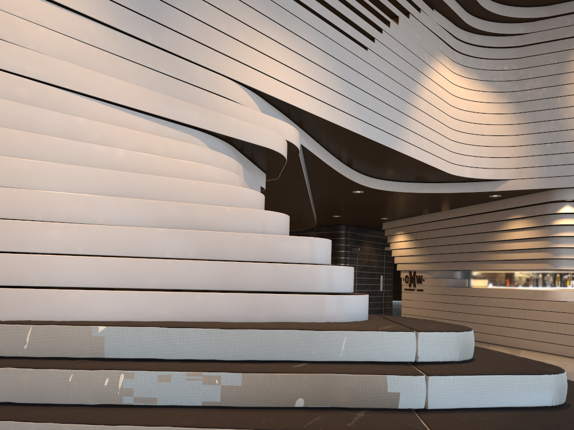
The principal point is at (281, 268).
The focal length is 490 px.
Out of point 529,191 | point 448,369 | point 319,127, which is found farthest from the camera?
point 529,191

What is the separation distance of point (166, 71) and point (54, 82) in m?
0.93

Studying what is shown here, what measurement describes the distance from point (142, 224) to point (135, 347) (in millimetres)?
846

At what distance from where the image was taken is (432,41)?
287 inches

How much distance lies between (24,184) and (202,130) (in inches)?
63.6

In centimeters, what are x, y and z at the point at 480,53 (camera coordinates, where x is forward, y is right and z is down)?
(806, 324, -351)

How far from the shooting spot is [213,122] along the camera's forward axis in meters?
4.03

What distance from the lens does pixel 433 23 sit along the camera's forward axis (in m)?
7.26

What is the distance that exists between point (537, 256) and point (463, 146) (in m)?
2.40

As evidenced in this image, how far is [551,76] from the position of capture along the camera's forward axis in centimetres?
781

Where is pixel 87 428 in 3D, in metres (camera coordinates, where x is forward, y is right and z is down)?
(2.02, -0.79, 0.65)

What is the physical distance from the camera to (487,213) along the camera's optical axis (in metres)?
9.50

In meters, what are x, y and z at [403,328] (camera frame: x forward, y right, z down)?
(2.69, 0.67, 0.33)

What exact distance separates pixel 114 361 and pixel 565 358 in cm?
789

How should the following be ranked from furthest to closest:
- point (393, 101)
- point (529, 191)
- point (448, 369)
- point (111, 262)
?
point (529, 191)
point (393, 101)
point (111, 262)
point (448, 369)

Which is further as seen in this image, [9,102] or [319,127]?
[319,127]

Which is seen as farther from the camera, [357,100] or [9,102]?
[357,100]

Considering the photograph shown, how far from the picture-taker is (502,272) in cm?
985

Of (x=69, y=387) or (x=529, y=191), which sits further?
(x=529, y=191)

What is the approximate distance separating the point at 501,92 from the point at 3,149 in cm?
772

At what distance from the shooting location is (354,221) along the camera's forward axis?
12872mm

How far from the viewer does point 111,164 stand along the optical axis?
317 centimetres

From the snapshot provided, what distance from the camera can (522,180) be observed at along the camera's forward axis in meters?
7.95
